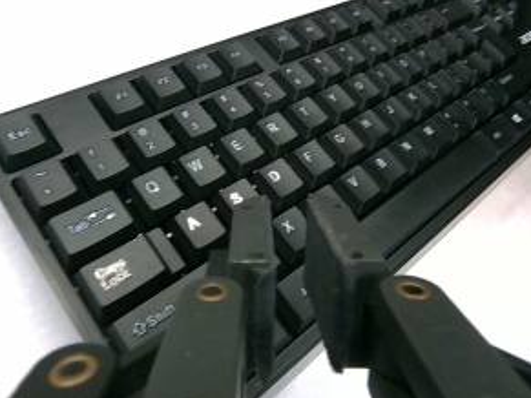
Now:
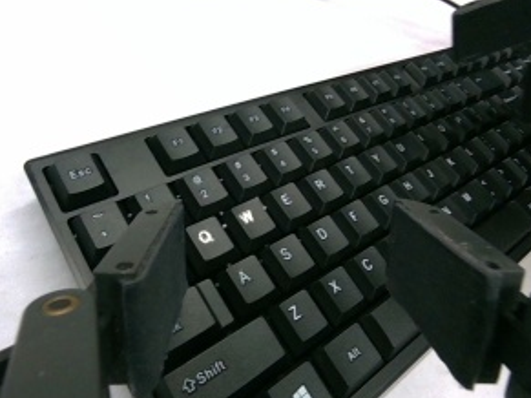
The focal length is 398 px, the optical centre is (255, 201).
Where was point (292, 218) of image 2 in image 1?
[243, 163]
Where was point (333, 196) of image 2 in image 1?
[286, 138]
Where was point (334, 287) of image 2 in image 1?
[287, 227]
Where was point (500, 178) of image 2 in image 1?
[465, 109]
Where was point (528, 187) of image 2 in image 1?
[494, 116]
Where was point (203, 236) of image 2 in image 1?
[150, 186]
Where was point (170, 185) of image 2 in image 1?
[116, 139]
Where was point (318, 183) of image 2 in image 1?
[270, 127]
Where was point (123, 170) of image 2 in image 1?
[66, 128]
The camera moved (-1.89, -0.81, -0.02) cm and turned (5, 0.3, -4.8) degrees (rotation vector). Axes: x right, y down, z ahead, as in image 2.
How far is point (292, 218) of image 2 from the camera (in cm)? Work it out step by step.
In image 1: (243, 163)
Lens distortion: small
With the camera's turn undone = (243, 163) rotated by (-5, -0.3, 4.8) degrees = (243, 197)
Parallax in x = 243 - 292 = -49 px
Pixels from centre = 243 - 255 = -12 px
Depth = (focal length * move right - pixels from centre * move ahead) / parallax = (398 * (-1.89) - (-12) * (-0.02)) / (-49) = (-752.22 - 0.24) / (-49) = -752.46 / (-49) = 15.4 cm
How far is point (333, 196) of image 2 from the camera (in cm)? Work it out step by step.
In image 1: (286, 138)
Lens distortion: small
With the camera's turn undone = (286, 138) rotated by (-5, -0.3, 4.8) degrees = (287, 176)
Parallax in x = 287 - 333 = -46 px
Pixels from centre = 287 - 255 = 32 px
Depth = (focal length * move right - pixels from centre * move ahead) / parallax = (398 * (-1.89) - 32 * (-0.02)) / (-46) = (-752.22 - (-0.64)) / (-46) = -751.58 / (-46) = 16.3 cm
